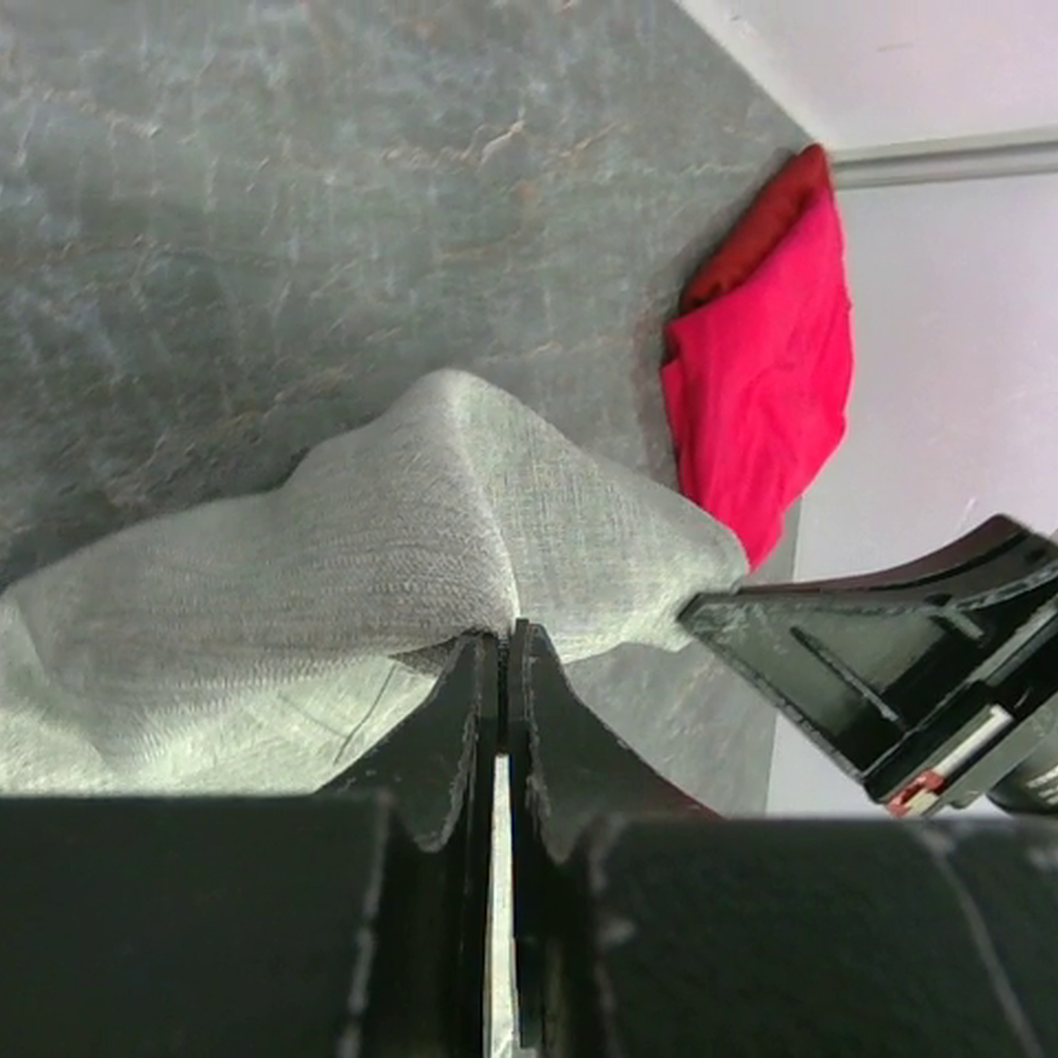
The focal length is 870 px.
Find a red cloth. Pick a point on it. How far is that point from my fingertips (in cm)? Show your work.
Where the fingertips would meet: pixel (505, 640), depth ≈ 14.9 cm
Red cloth: pixel (754, 375), depth ≈ 56.9 cm
Ahead = object depth - fingertip depth = 56.9 - 14.9 = 42.0 cm
Right of the fingertips ≈ 16.0 cm
Down from the fingertips ≈ -12.2 cm
Total distance = √(ahead² + right² + down²) = √(42.0² + 16.0² + (-12.2)²) = 46.6 cm
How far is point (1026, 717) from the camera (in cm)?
26.9
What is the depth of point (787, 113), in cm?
64.3
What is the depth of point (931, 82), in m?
0.610
